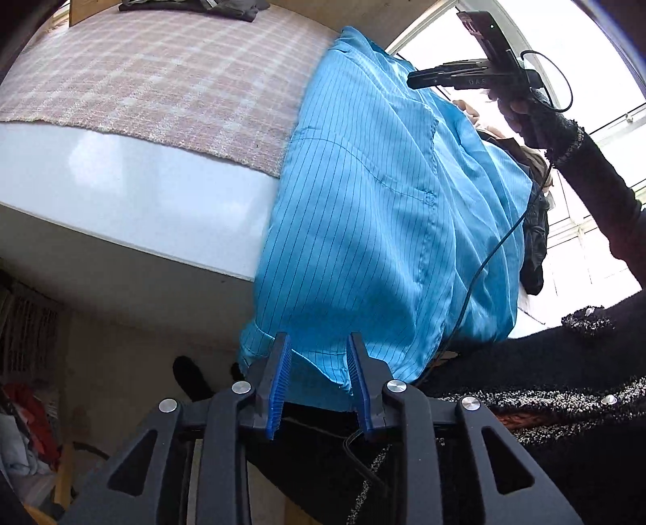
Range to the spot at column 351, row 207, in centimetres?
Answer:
Its depth is about 15.0 centimetres.
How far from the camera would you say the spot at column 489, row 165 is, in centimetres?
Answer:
It's roughly 39.0 centimetres from the lens.
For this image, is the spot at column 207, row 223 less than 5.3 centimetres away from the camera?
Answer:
No
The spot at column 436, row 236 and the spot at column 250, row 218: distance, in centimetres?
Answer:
Looks like 14.7 centimetres.
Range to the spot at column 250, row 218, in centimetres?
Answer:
Looks like 14.6 centimetres.
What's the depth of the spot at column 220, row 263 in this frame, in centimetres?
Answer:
Its depth is about 12.9 centimetres.
